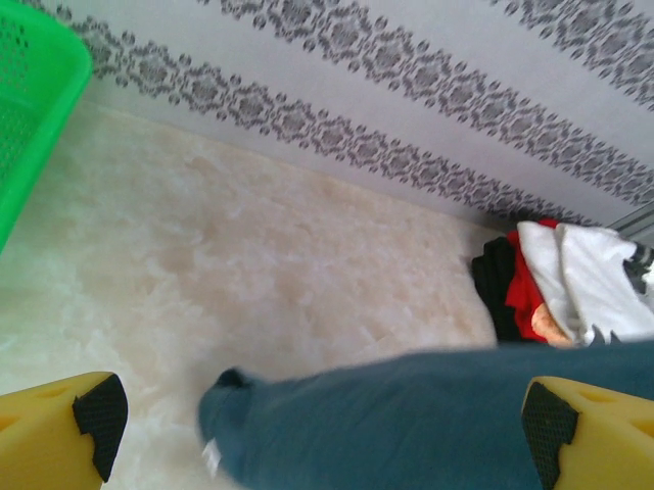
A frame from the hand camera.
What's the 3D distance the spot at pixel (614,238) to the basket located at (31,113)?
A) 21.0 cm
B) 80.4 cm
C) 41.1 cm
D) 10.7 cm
B) 80.4 cm
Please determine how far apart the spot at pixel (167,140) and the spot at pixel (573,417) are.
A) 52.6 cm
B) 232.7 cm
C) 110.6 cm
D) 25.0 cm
A) 52.6 cm
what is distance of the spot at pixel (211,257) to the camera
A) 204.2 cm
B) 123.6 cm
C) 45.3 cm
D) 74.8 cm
C) 45.3 cm
